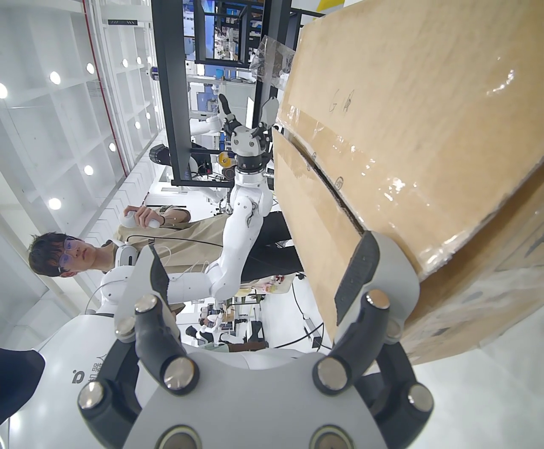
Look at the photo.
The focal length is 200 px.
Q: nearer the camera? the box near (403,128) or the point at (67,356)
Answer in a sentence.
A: From the camera's viewpoint, the closer of the box near (403,128) and the point at (67,356) is the box near (403,128).
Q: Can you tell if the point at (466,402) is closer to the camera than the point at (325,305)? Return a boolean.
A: False
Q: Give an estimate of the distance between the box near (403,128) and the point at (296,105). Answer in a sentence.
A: Between the box near (403,128) and the point at (296,105), the distance is 6.7in.
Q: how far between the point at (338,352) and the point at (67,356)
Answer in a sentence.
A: The real-world distance between the point at (338,352) and the point at (67,356) is approximately 19.1in.
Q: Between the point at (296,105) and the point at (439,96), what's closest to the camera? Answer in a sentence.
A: The point at (296,105) and the point at (439,96) differ in depth, and the closer of them is the point at (439,96).
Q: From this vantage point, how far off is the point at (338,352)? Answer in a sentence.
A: The camera sees the point at (338,352) at a depth of 2.4in.
